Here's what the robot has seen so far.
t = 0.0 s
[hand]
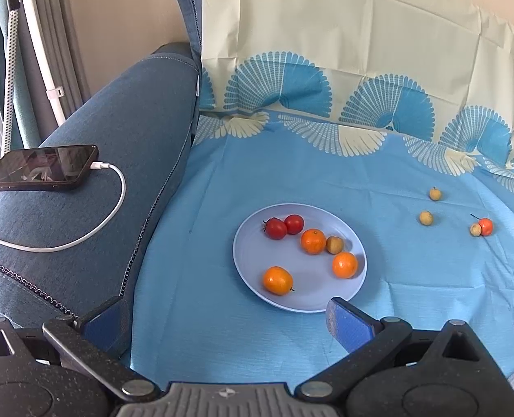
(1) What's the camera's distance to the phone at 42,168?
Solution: 0.299 m
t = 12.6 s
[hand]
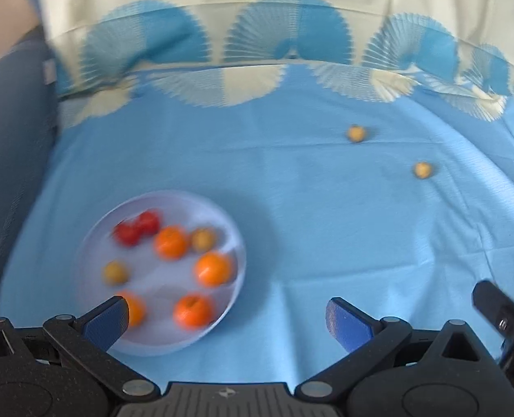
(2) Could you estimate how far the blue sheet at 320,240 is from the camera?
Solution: 0.363 m
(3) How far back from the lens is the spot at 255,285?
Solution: 0.326 m
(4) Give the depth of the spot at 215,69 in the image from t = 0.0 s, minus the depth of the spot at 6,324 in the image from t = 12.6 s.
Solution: 0.581 m
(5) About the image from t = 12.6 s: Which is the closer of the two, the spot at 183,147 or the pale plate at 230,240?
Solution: the pale plate at 230,240
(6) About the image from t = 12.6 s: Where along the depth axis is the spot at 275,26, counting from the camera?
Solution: 0.515 m
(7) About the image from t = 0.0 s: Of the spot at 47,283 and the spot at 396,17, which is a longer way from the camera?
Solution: the spot at 396,17
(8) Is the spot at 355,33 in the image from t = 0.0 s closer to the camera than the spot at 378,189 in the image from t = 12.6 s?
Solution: nope
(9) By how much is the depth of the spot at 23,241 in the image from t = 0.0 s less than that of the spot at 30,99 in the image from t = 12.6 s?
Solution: 0.164 m
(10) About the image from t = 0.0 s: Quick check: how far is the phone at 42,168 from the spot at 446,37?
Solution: 0.876 m
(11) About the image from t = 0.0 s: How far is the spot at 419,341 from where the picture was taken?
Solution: 0.083 m
